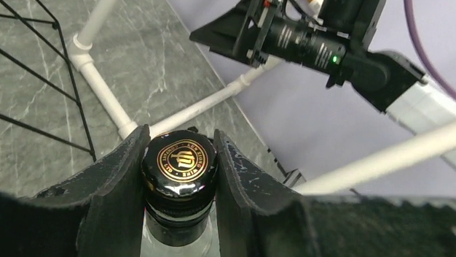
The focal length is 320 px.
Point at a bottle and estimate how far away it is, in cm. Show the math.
Position in the image: (179, 160)
Edges: (145, 200), (212, 201)
Span in pixels = √((212 − 145)² + (201 − 200)²) = 67 px
True span ≈ 2.5 cm
Depth = focal length × true span ÷ span in pixels = 320 × 2.5 ÷ 67 = 11.9 cm
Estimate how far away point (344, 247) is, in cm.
3.1
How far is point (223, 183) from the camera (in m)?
0.108
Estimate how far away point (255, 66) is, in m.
0.463
